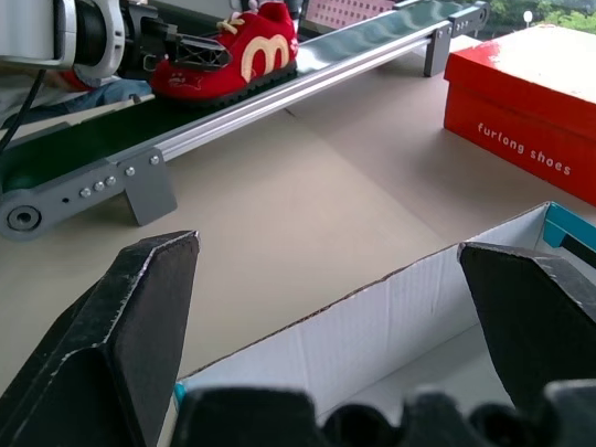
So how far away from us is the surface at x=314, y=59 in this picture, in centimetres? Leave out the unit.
51.4
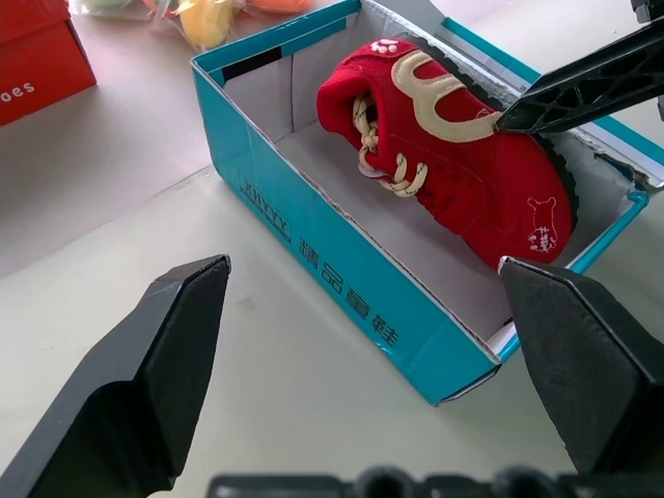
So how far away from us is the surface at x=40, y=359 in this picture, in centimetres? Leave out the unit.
22.3
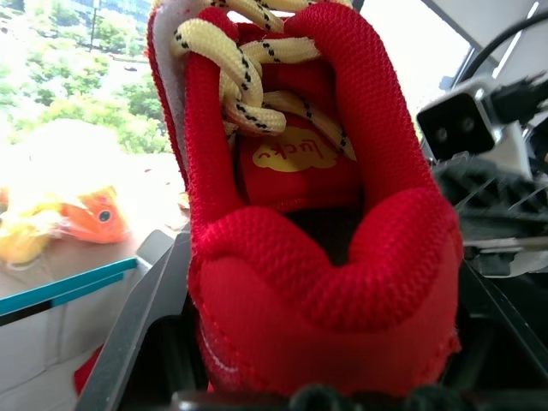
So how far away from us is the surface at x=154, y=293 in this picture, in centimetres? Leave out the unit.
6.9
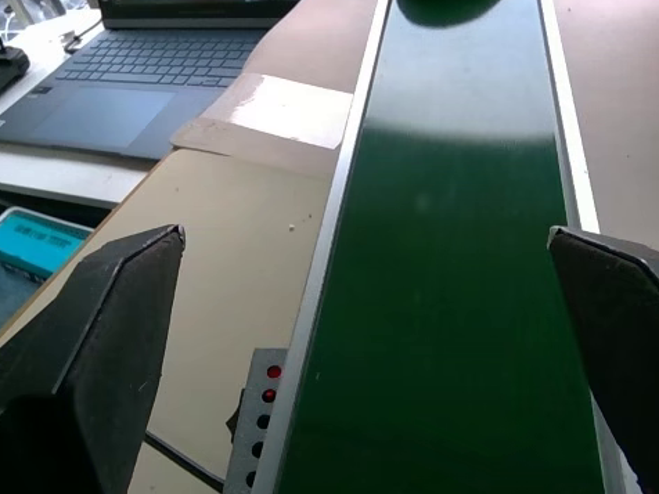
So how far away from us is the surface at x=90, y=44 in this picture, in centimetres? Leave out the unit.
67.3
